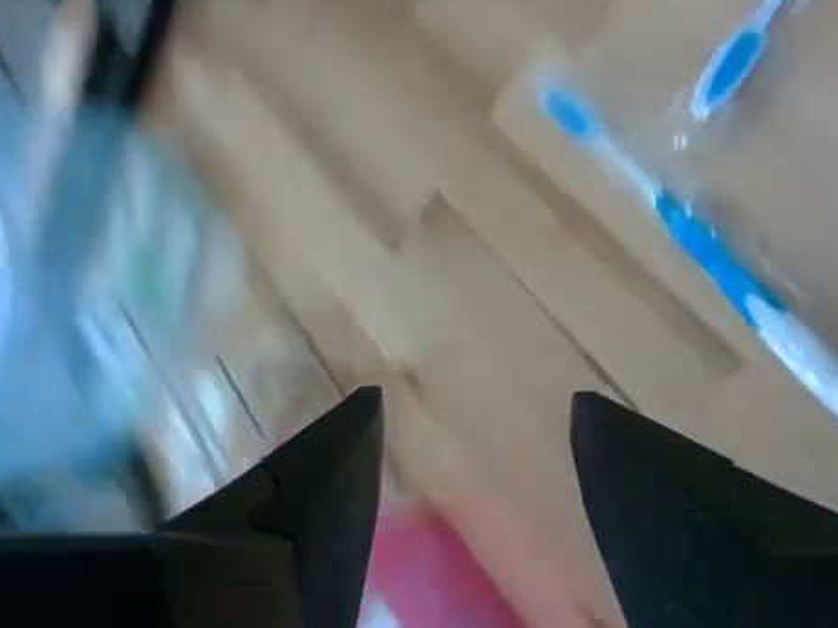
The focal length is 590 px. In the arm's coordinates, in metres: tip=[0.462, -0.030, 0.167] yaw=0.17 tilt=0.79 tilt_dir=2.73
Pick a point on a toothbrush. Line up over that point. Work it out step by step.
Toothbrush: pixel (798, 348)
Going straight down, the gripper lands at: (710, 375)
Gap right in the picture ≈ 0.030 m
Gap up in the picture ≈ 0.011 m
Picture right, in the arm's axes = (cos(yaw), sin(yaw)) = (cos(0.17), sin(0.17)) = (0.986, 0.169)
Picture up, in the arm's axes = (-sin(yaw), cos(yaw)) = (-0.169, 0.986)
Move = gap right · picture right + gap up · picture up = 0.030 · (0.986, 0.169) + 0.011 · (-0.169, 0.986) = (0.028, 0.016) m
Target = tip + move = (0.462, -0.030) + (0.028, 0.016) = (0.490, -0.014) m
Distance to move = √(0.028² + 0.016²) = 0.032 m
Lined up to begin with (within 0.02 m)? 0.032 ≥ 0.02, so no
